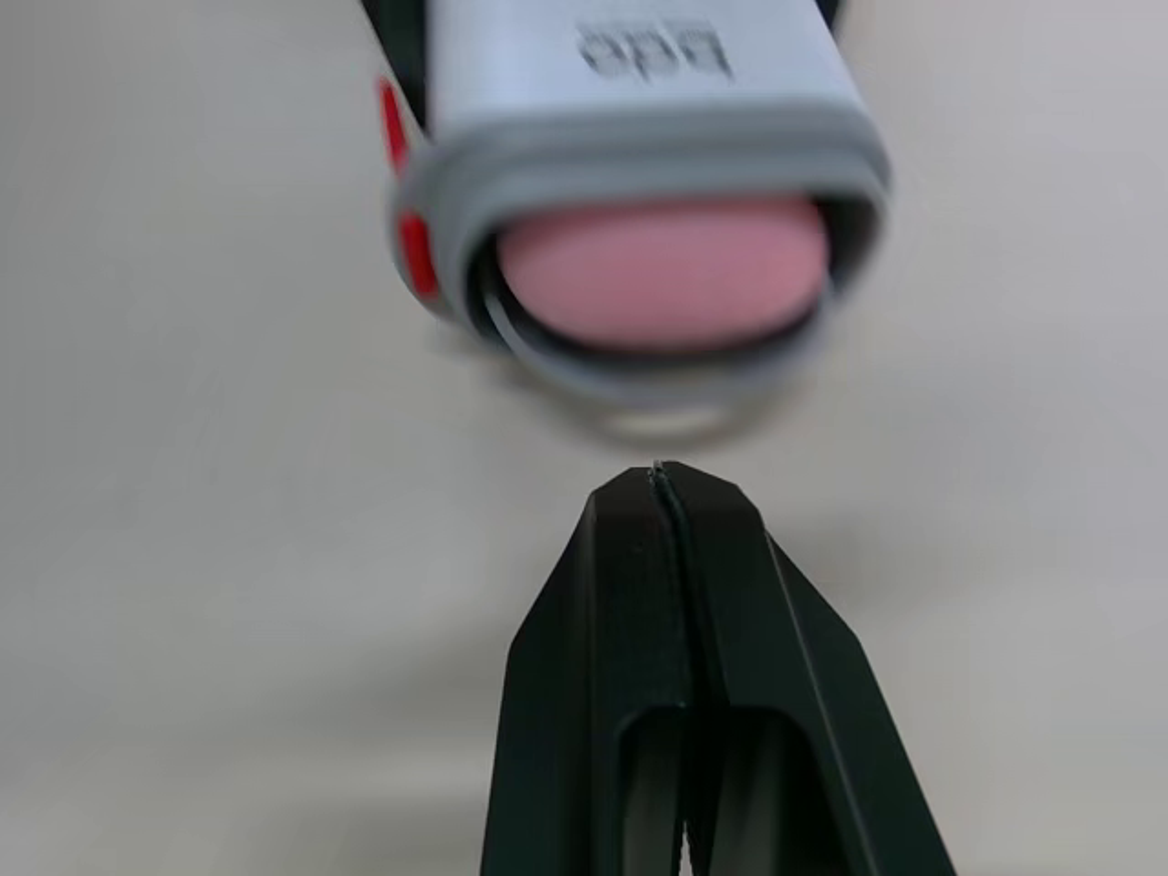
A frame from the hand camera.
Query: Depth reading at the pink soap bar at pixel (667, 269)? No need to be exact.
Result: Approximately 89 millimeters
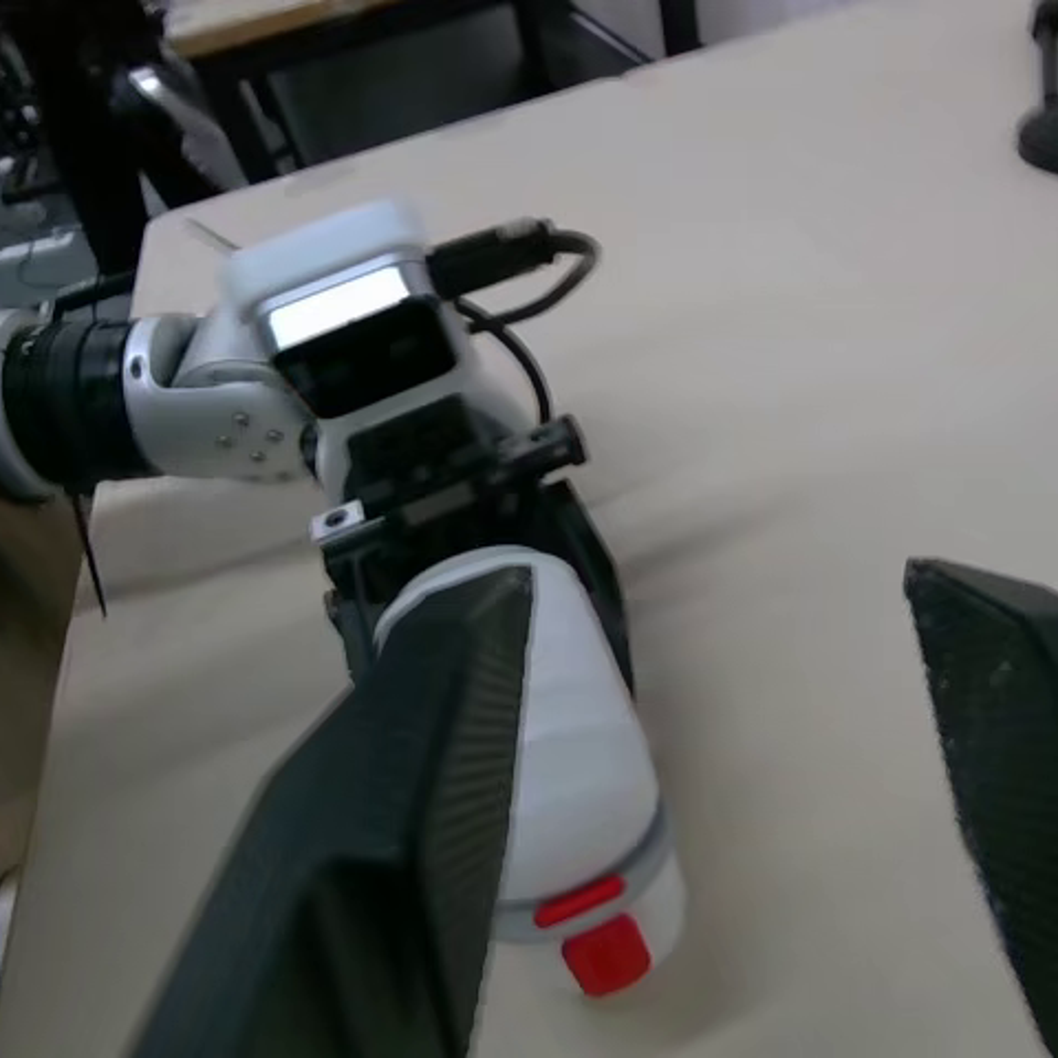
Query: Depth reading at the small red catch at pixel (591, 937)? No need to be exact.
Result: Approximately 166 millimeters
